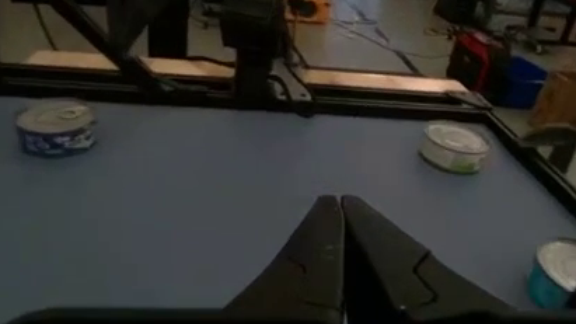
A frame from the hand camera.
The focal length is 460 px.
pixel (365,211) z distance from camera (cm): 9.6
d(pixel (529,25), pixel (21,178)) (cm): 492.9
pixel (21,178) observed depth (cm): 46.3
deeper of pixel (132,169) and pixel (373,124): pixel (373,124)
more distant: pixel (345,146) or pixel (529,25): pixel (529,25)
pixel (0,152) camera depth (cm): 49.6
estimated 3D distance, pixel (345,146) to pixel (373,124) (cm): 8.6
